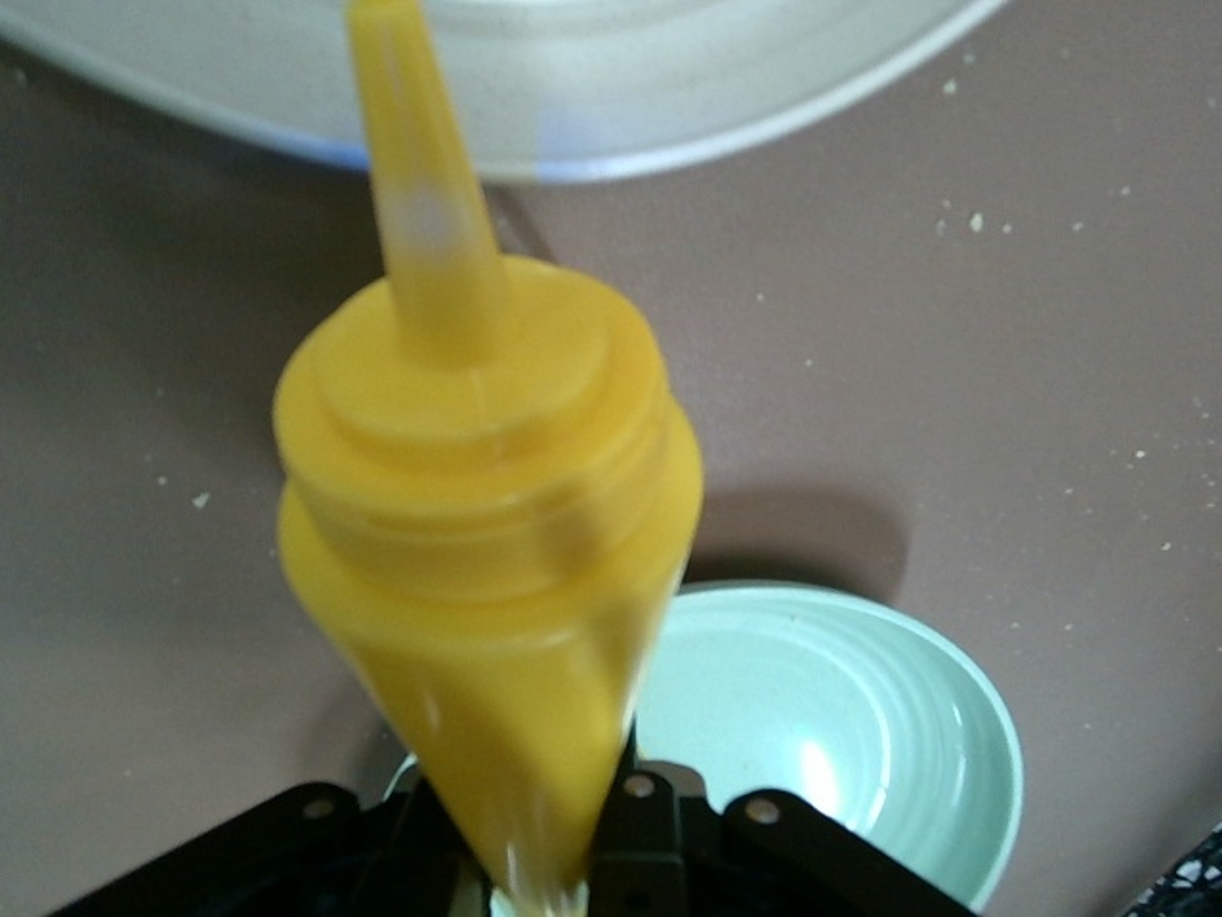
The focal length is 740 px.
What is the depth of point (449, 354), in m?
0.10
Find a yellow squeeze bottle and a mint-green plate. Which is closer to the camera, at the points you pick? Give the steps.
Yellow squeeze bottle: pixel (489, 507), depth ~ 8.5 cm
Mint-green plate: pixel (821, 696), depth ~ 24.9 cm
Compare the depths: 8.5 < 24.9
Closer: yellow squeeze bottle
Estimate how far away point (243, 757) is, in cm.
19.9
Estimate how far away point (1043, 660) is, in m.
0.34
